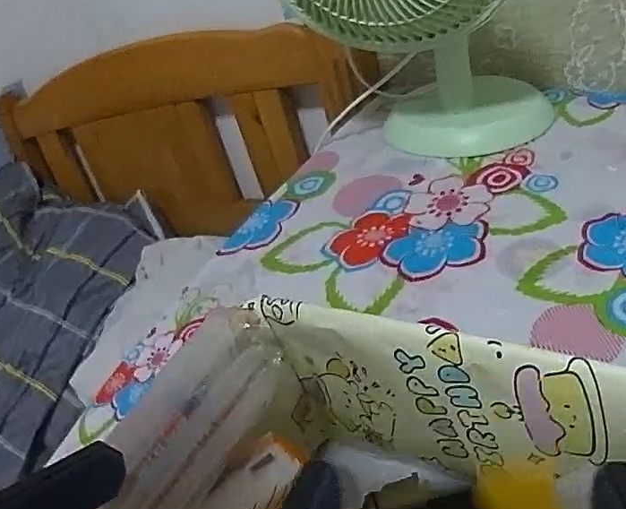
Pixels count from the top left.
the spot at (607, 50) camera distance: 513 millimeters
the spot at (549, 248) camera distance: 349 millimeters
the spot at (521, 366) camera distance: 164 millimeters
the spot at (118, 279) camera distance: 873 millimeters
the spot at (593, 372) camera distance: 149 millimeters
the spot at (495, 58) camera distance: 593 millimeters
